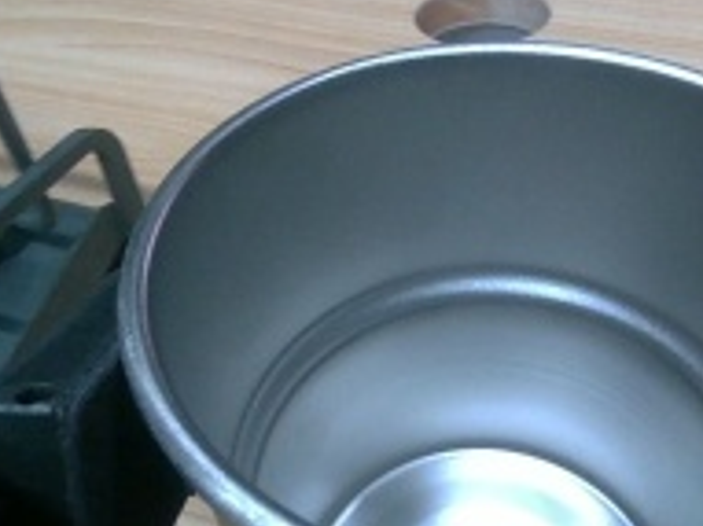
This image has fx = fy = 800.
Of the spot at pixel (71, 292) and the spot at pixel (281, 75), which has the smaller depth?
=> the spot at pixel (71, 292)
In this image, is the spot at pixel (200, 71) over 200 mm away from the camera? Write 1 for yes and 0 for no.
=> 1
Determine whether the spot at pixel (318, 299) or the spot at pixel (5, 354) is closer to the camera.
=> the spot at pixel (318, 299)
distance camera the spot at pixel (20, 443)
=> 67 mm
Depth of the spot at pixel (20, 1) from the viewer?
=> 347 mm
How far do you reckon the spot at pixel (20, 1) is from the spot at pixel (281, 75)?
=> 142 mm
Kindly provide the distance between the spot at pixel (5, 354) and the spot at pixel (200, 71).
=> 157 mm
